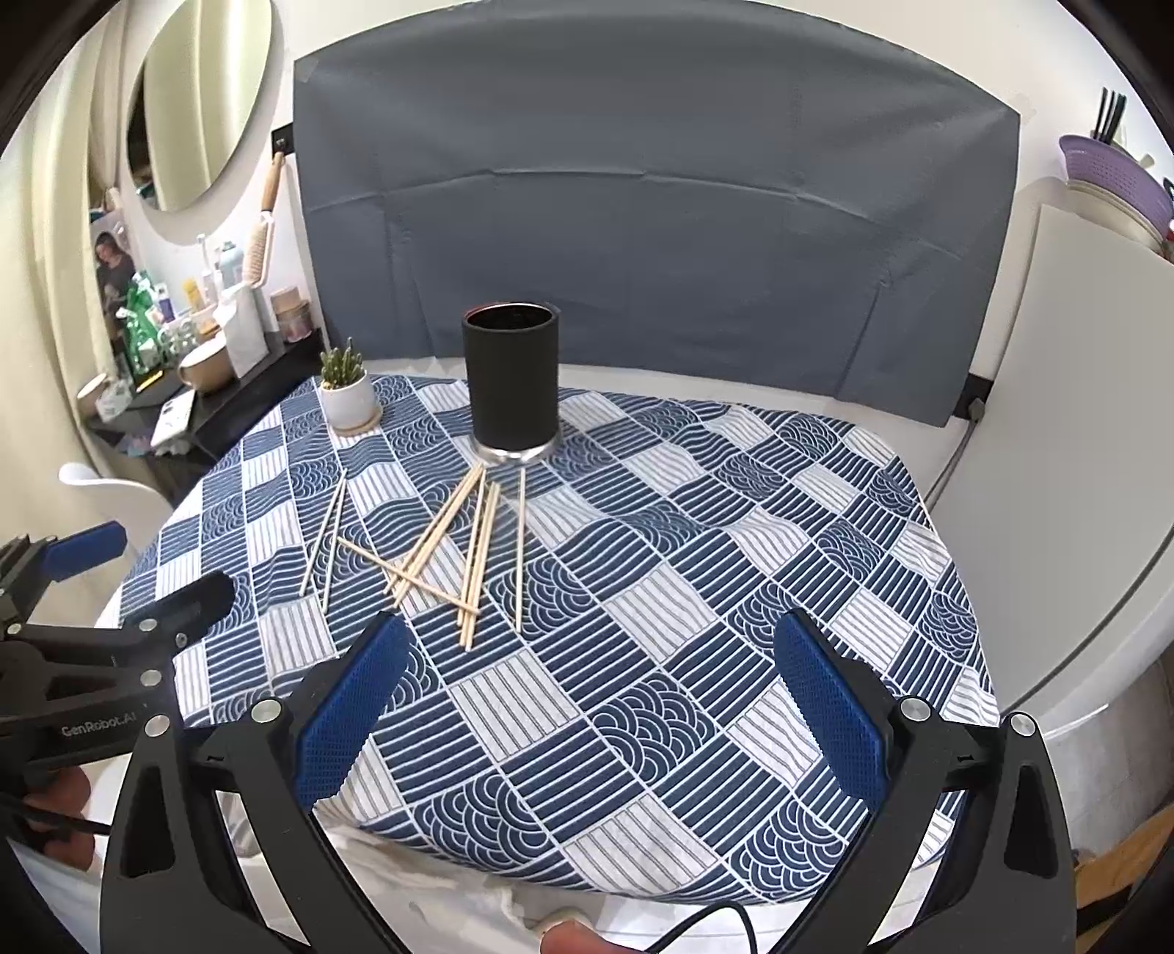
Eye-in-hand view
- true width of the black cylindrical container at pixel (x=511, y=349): 9.9 cm
